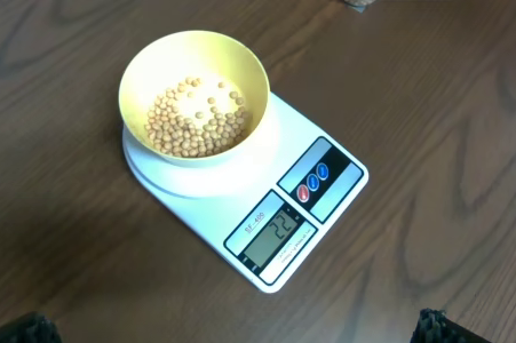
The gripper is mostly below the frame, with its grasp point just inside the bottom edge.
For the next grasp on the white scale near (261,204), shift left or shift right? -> Right.
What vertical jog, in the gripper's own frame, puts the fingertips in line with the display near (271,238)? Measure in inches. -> Down by 3.7 inches.
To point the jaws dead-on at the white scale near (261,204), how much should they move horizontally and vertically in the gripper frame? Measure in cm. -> Right by 2.2 centimetres and down by 7.1 centimetres.
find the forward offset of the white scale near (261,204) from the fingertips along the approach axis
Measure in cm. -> ~22.6 centimetres.
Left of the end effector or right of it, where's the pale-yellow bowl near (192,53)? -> Left.
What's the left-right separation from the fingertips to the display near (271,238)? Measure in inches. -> Right by 1.2 inches.
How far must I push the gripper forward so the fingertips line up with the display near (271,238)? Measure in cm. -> ~20.7 centimetres.
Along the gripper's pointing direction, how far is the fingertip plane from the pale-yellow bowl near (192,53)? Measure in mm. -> ~280 millimetres.
